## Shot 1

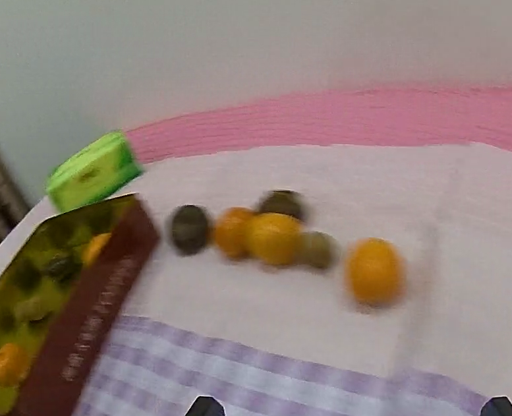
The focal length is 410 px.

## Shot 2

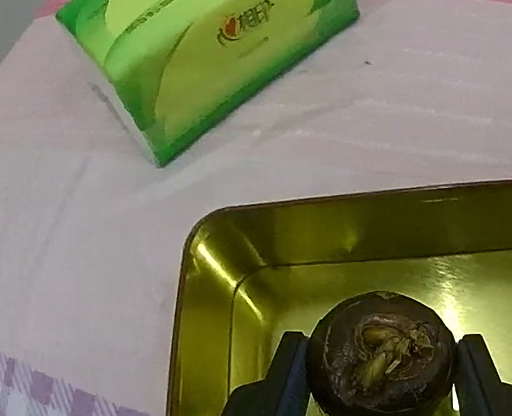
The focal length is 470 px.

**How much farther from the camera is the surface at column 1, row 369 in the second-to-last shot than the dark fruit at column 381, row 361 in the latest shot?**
18.0 cm

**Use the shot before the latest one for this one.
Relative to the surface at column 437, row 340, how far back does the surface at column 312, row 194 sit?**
16.0 cm

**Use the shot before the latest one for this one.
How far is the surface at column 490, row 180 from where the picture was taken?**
28.5 cm

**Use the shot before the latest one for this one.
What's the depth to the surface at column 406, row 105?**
44.7 cm

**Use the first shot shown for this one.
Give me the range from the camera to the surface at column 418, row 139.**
37.4 cm

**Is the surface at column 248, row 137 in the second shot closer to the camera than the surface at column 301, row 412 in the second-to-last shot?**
no

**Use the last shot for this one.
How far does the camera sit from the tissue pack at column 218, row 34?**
19.7 cm

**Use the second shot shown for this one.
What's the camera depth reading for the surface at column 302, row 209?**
13.8 cm

